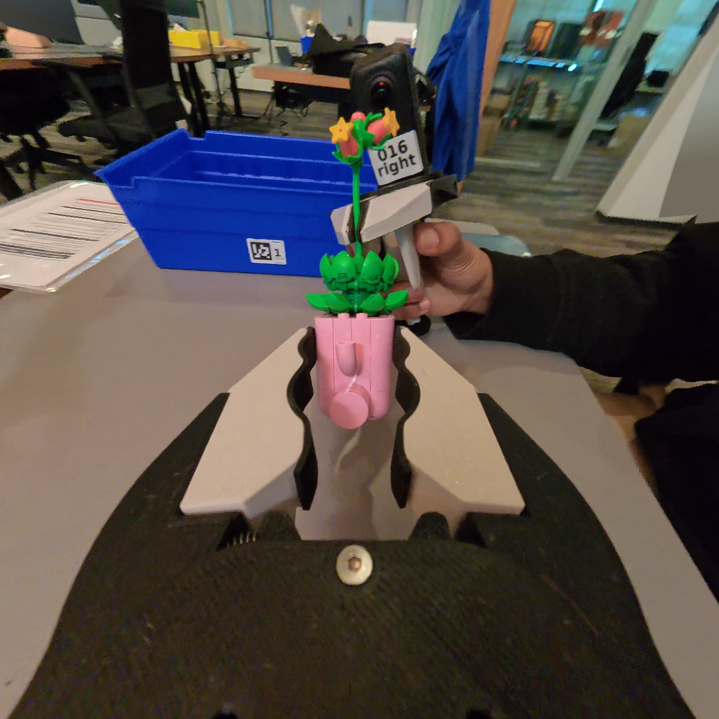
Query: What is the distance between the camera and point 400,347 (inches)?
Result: 4.8 inches
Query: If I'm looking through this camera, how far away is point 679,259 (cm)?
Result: 27.1 centimeters
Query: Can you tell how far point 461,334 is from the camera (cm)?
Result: 31.3 centimeters
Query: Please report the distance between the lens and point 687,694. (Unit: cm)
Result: 14.7 centimeters
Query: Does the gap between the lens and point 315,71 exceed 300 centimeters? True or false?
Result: false
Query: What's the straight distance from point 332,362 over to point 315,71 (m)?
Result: 1.605 meters
